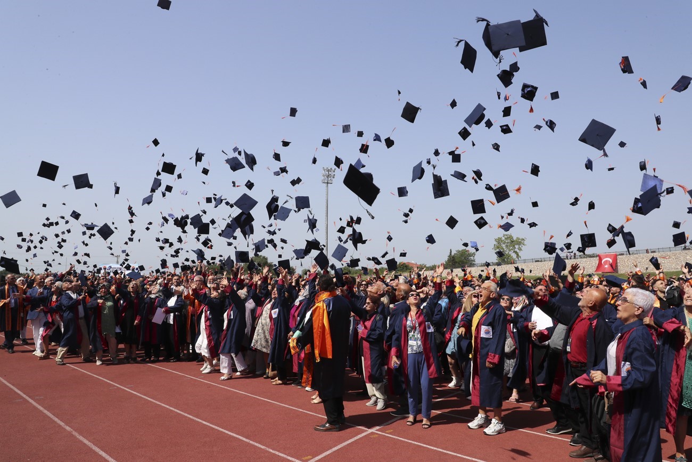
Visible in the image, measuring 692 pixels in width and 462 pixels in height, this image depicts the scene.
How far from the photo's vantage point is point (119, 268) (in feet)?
119

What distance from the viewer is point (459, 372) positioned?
32.6ft

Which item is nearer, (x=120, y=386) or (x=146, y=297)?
(x=120, y=386)

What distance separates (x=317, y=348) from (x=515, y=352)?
3069mm

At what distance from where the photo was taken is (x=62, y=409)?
7.93m

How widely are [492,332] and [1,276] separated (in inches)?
682

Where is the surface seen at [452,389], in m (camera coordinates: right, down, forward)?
(1.98, 2.96, 9.61)

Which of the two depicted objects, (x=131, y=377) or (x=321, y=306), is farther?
(x=131, y=377)

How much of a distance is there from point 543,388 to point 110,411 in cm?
633

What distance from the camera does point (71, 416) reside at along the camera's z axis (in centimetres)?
751

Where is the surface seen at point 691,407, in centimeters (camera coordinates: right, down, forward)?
(353, 180, 525)

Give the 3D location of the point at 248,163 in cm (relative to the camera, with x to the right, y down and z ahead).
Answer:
(-300, -207, 1591)

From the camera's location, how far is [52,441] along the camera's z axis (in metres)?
6.42

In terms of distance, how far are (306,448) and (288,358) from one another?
160 inches

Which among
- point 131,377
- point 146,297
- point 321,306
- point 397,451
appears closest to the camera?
point 397,451

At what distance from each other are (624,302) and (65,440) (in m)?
6.60

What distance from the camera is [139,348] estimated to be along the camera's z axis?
15078 millimetres

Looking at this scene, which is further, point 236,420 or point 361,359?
point 361,359

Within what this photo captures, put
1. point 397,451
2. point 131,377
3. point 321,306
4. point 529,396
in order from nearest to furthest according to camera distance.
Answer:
point 397,451, point 321,306, point 529,396, point 131,377

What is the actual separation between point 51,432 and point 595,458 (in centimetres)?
668

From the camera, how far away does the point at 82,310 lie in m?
12.4

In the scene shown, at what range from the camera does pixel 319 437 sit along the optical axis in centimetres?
652

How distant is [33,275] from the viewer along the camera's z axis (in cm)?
1903
